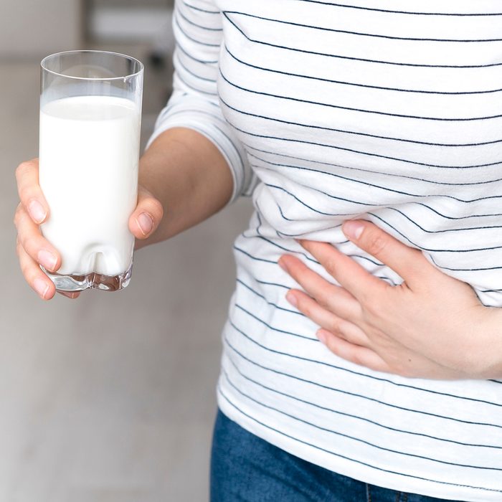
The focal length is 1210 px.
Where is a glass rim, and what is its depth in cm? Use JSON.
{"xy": [90, 78], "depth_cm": 76.3}
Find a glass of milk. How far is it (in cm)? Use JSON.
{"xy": [91, 164], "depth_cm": 75.7}
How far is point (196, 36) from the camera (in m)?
0.911
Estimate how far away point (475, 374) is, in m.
0.800
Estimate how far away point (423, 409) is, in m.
0.821
